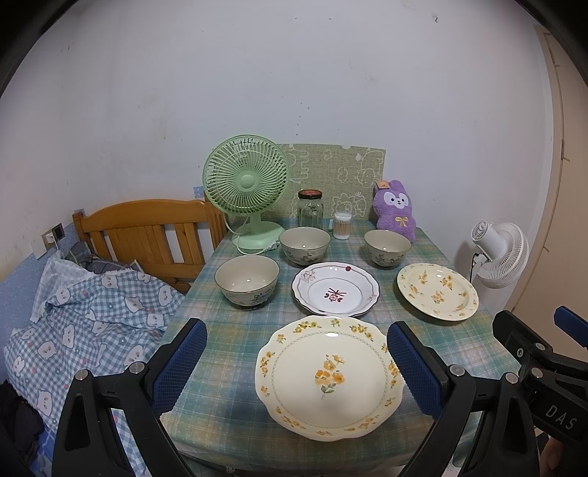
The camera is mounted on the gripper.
Work out how far the purple plush seen at (394, 209) is from the camera's viewpoint. Use a full sentence.
=> From the viewpoint of this photo, the purple plush seen at (394, 209) is 655 mm away.
Give me the range from the camera to the round cream flowered plate seen at (437, 290). Use a full sentence.
=> Seen from the camera, the round cream flowered plate seen at (437, 290) lies at a depth of 458 mm.
Work out which of the wooden headboard seen at (147, 231) and the green desk fan seen at (247, 184) is closer to the camera. Use a full sentence.
=> Between the wooden headboard seen at (147, 231) and the green desk fan seen at (247, 184), the lens is nearest to the green desk fan.
The cotton swab tub seen at (342, 226) is how far from the camera? Use a full sentence.
=> The cotton swab tub seen at (342, 226) has a depth from the camera of 675 mm.
Can you estimate how far the green desk fan seen at (247, 184) is from the red motif seen at (334, 296)? Use a full sentence.
=> Going straight from the red motif seen at (334, 296) to the green desk fan seen at (247, 184) covers 322 mm.
Give the depth of the red motif seen at (334, 296) relative to the camera. Use a full sentence.
=> The range from the camera to the red motif seen at (334, 296) is 460 mm.
In this picture, how far from the camera is the plaid-clothed table seen at (235, 338)? Use a full sentence.
=> The image puts the plaid-clothed table seen at (235, 338) at a depth of 372 mm.
